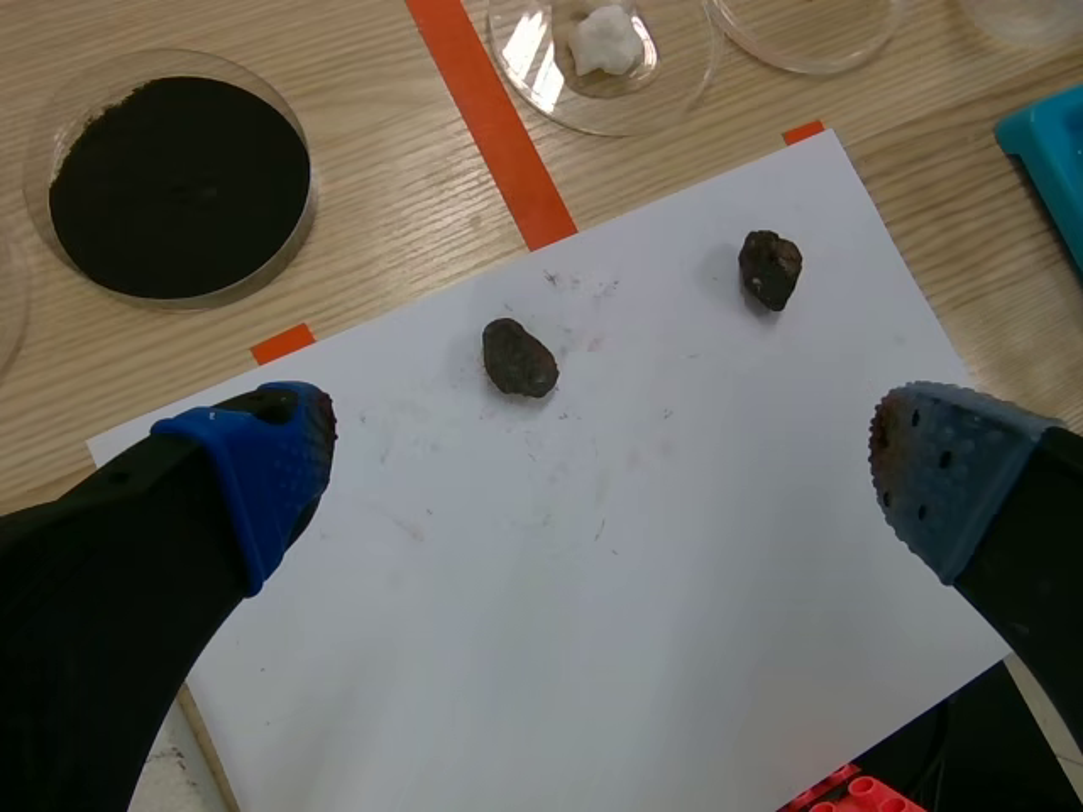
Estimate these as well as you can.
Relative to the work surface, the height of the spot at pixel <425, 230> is 0 cm.
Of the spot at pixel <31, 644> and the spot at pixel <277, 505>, the spot at pixel <31, 644> is higher.
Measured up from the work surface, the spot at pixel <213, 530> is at 14 cm.
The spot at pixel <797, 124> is 0 cm above the work surface.
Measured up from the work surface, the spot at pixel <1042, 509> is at 16 cm.
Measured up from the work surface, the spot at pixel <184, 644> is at 14 cm.
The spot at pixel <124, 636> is 15 cm above the work surface.
